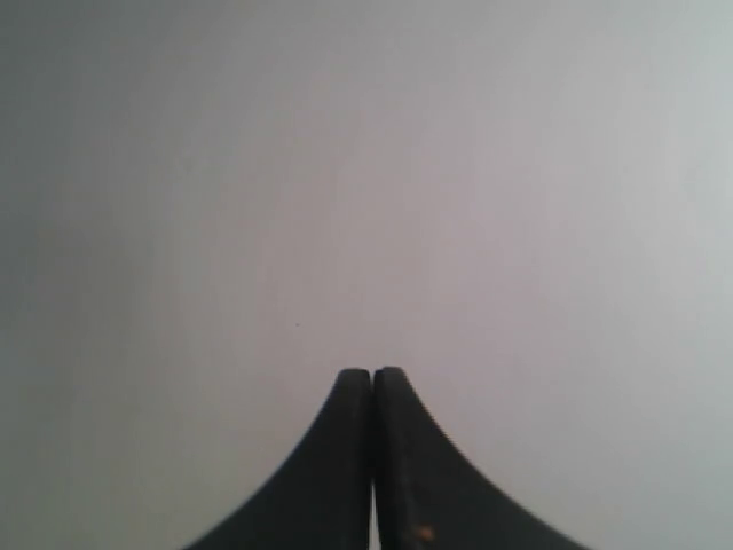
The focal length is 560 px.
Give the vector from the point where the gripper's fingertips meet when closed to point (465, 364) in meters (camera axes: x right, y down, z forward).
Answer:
(0.145, 0.128, 0.700)

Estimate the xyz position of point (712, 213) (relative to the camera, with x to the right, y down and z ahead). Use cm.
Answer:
(48.5, -5.5, 79.4)

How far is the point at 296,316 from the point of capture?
0.846 meters

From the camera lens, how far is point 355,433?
0.089 m

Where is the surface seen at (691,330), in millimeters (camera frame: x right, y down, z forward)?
(453, 107, 791)

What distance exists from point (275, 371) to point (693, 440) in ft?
1.947

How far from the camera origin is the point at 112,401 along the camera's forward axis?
86.6 centimetres

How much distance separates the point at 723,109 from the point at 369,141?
0.498 meters

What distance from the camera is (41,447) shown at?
0.875 metres

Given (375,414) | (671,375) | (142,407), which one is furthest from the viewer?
(142,407)

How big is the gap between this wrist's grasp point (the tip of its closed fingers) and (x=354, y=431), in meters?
0.031

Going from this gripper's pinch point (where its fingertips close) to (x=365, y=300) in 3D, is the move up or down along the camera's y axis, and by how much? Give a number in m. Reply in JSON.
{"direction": "down", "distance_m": 0.037}

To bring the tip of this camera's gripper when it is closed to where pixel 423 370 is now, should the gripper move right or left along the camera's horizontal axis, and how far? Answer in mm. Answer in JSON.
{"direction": "right", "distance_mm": 84}

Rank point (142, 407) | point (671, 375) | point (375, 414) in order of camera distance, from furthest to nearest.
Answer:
point (142, 407)
point (671, 375)
point (375, 414)

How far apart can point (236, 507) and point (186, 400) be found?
0.565 feet

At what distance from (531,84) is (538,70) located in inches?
0.87

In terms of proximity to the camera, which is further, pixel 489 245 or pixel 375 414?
pixel 489 245

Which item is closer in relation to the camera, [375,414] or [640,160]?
[375,414]

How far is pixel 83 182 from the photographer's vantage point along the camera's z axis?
886 mm

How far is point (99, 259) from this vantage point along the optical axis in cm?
87.7

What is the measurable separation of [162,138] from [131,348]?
0.327 meters

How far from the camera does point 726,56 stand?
0.798 m

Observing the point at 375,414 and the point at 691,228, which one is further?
the point at 691,228

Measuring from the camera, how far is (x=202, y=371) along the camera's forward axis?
0.856 metres

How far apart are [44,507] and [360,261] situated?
61.1 cm

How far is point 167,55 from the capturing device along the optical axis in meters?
0.876

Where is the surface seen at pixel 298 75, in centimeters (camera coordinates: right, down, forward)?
(-10.0, -27.0, 85.9)
